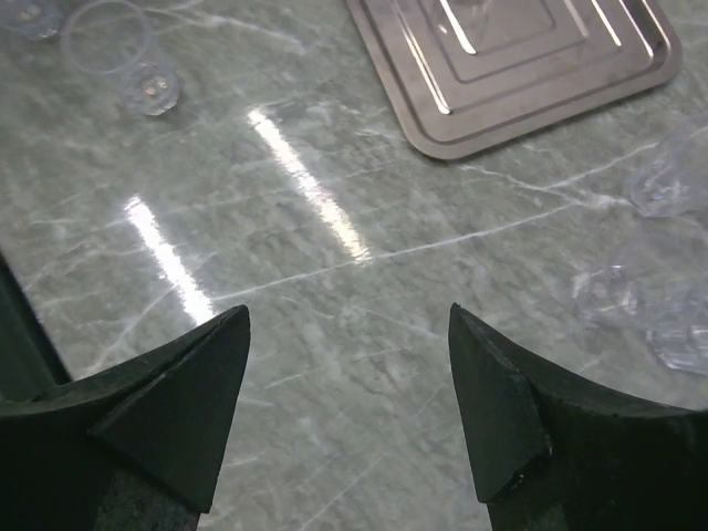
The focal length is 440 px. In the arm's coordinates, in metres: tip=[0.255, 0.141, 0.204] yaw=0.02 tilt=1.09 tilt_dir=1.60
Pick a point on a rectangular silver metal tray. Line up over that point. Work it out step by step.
Rectangular silver metal tray: pixel (478, 74)
Going straight down, the gripper lands at: (360, 341)
Error right in the image ≈ 0.104 m
Error up in the image ≈ 0.234 m
Image right, in the arm's axes = (cos(yaw), sin(yaw)) = (cos(0.02), sin(0.02)) = (1.000, 0.020)
Image up, in the arm's axes = (-sin(yaw), cos(yaw)) = (-0.020, 1.000)
Move = error right × image right + error up × image up = 0.104 × (1.000, 0.020) + 0.234 × (-0.020, 1.000) = (0.099, 0.236) m
Goal = tip + move = (0.255, 0.141) + (0.099, 0.236) = (0.354, 0.377) m
Distance to move = √(0.099² + 0.236²) = 0.256 m
Lined up before moving (within 0.02 m)? 0.256 ≥ 0.02, so no
